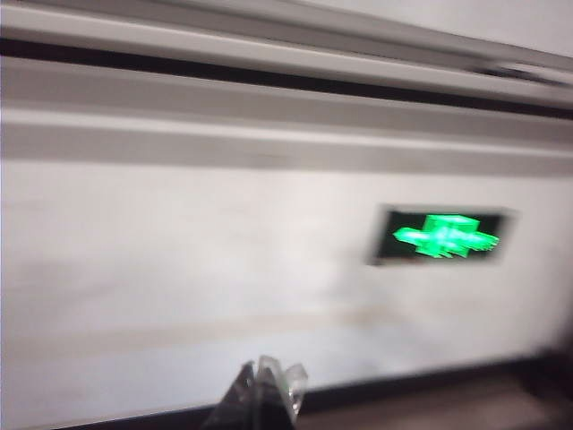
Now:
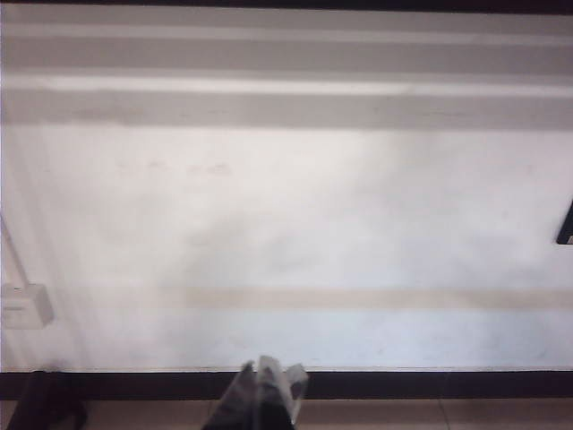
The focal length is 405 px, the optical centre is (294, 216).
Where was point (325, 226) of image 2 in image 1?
[162, 261]
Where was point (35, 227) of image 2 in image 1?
out of view
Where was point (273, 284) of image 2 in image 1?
[106, 326]
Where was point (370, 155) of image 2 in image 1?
[203, 191]
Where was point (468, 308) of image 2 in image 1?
[304, 327]
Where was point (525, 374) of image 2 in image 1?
[356, 380]
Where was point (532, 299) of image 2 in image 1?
[355, 313]
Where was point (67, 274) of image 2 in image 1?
out of view
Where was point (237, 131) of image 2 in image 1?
[55, 165]
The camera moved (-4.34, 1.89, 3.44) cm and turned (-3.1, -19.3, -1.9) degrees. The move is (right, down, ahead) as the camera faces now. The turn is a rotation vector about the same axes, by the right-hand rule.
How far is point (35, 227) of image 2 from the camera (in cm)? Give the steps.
In image 1: out of view, so can't triangulate
Depth by eye ~ 79.2 cm
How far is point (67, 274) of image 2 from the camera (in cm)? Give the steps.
In image 1: out of view, so can't triangulate
Depth by eye ~ 85.7 cm
